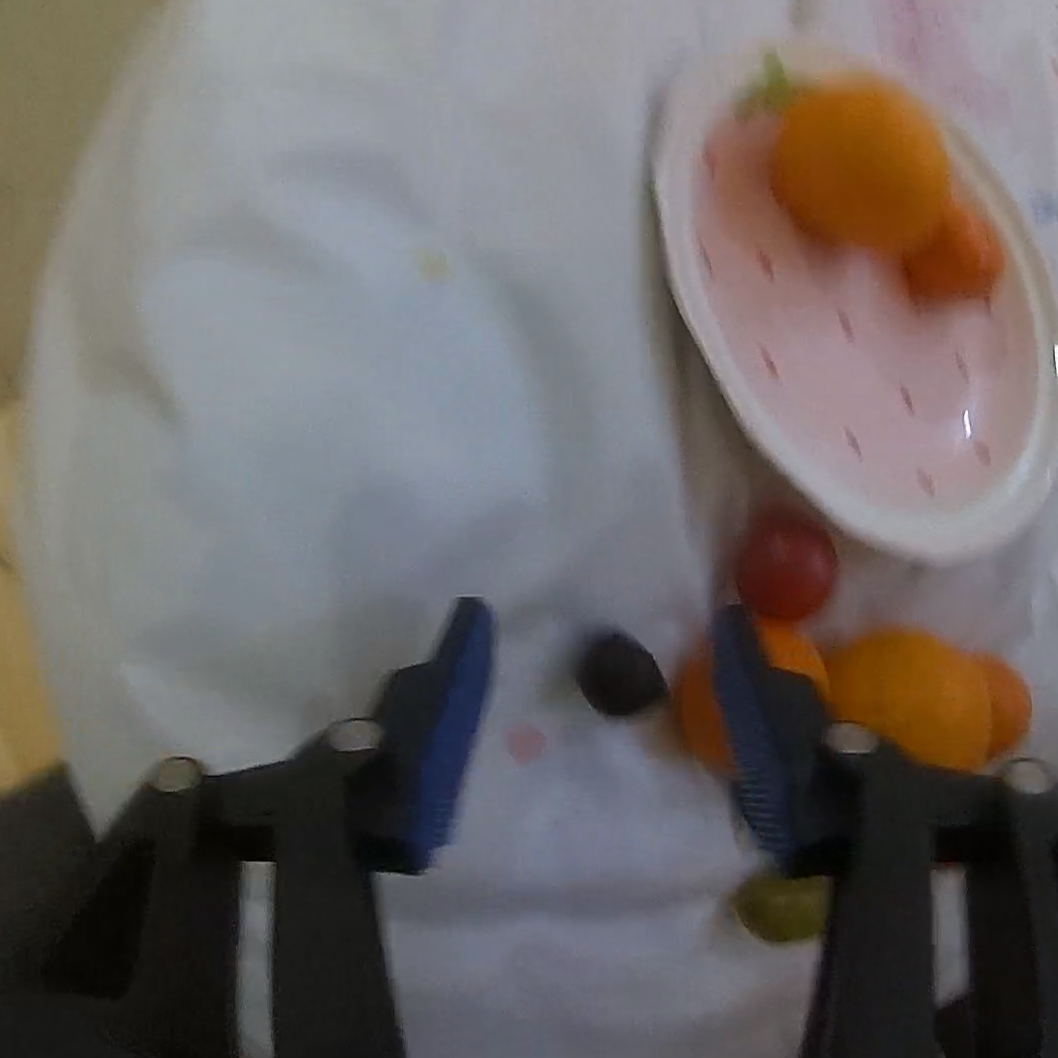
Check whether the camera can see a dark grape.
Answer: Yes
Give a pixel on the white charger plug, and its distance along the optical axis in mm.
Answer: I can't spot any white charger plug.
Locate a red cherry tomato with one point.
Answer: 785,566
